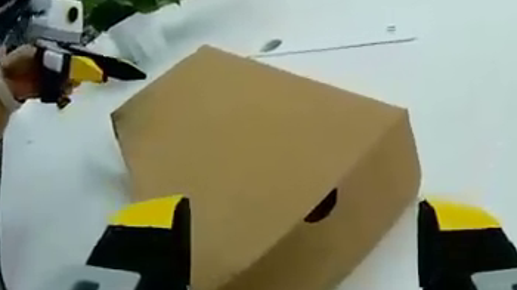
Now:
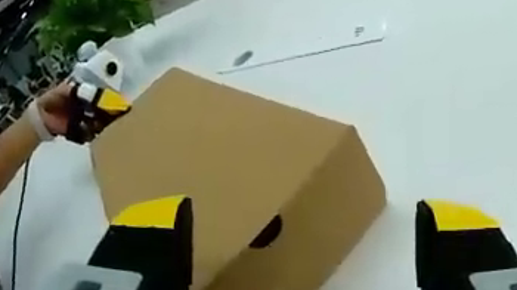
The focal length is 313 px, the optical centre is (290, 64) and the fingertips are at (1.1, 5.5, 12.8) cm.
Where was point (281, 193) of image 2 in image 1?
[334, 169]
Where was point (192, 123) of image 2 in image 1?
[234, 99]
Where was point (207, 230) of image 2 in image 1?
[239, 213]
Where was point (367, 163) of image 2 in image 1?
[412, 147]
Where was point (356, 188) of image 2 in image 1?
[400, 171]
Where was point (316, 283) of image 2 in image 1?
[355, 262]
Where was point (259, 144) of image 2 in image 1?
[310, 122]
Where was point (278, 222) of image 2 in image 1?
[334, 196]
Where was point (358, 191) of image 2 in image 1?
[401, 174]
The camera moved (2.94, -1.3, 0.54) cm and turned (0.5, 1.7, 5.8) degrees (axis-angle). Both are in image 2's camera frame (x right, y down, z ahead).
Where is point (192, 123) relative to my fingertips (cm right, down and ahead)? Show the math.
In image 1: (234, 99)
Lens distortion: too large to triangulate
Depth ≈ 25.0 cm
Right of the camera ≈ -8.2 cm
Down from the camera ≈ 5.0 cm
Offset = (right, down, depth) - fingertips = (-8.2, 5.0, 25.0) - (1.1, 5.5, 12.8) = (-9.3, -0.5, 12.2) cm
Between the fingers? no
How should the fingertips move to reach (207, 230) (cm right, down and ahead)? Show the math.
In image 1: (239, 213)
Lens distortion: too large to triangulate
Depth ≈ 14.6 cm
Right of the camera ≈ -4.4 cm
Down from the camera ≈ 8.9 cm
Offset = (right, down, depth) - fingertips = (-4.4, 8.9, 14.6) - (1.1, 5.5, 12.8) = (-5.5, 3.4, 1.8) cm
Between the fingers? no
